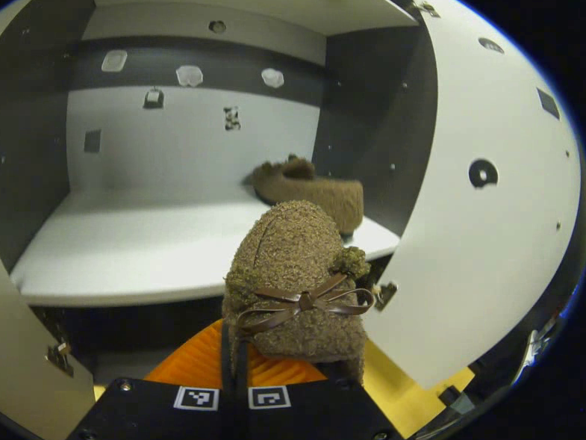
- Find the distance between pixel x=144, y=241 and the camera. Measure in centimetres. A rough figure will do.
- Pixel x=144, y=241 sits about 21 cm away.
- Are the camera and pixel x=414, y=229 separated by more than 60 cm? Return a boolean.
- false
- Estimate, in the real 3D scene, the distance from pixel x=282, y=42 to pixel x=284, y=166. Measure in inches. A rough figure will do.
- It's about 12 in.
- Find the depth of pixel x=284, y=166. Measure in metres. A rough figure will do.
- 0.33 m from the camera.
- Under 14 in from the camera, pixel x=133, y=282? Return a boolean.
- true
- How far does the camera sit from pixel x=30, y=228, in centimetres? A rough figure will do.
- Depth: 13 cm.
